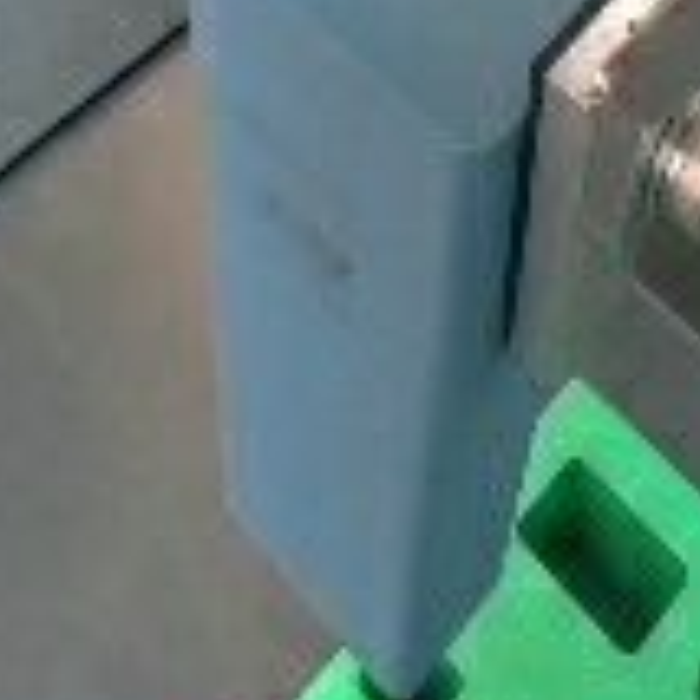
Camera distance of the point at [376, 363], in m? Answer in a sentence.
The range from the camera to the point at [376, 363] is 0.141 metres.
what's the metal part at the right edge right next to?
It's right next to the blue block.
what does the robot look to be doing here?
Probably inserting or removing a block
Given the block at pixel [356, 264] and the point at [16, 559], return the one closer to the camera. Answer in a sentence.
Between the block at pixel [356, 264] and the point at [16, 559], the one closer to the camera is the block at pixel [356, 264].
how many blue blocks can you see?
There is one blue block.
